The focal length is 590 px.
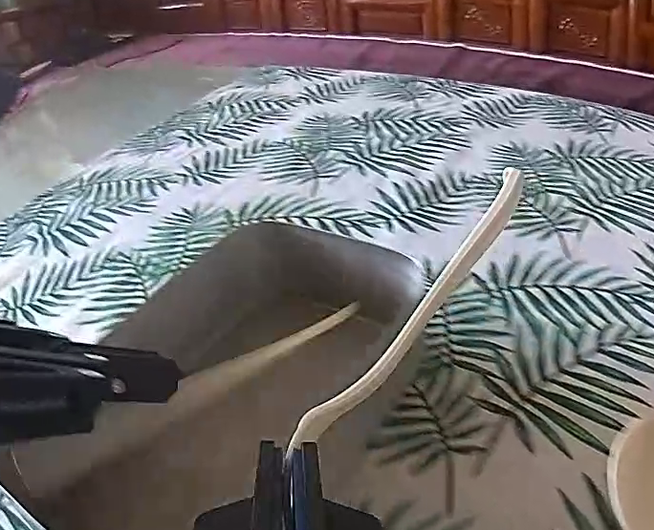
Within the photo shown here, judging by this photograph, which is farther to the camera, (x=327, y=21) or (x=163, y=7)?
(x=163, y=7)

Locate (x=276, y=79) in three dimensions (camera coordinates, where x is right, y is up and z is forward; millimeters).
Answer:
(-63, 243, 742)

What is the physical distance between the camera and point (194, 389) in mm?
289

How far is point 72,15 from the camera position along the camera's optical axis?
5.396 feet

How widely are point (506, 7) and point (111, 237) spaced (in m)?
1.061

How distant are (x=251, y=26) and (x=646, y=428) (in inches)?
61.50

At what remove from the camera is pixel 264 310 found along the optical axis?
34.7 centimetres

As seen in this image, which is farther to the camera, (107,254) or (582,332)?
(107,254)

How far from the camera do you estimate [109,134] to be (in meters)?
0.668

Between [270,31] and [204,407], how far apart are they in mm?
1433

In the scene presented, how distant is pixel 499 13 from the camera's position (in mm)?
1177

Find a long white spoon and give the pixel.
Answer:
[425, 304]

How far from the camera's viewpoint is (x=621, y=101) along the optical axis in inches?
34.53

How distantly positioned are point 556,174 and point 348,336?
25.8 cm

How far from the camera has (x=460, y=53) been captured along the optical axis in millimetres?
1117

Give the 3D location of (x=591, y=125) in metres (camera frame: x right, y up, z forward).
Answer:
(0.267, 0.144, 0.543)

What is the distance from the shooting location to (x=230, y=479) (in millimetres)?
253

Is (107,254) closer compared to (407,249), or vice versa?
(407,249)
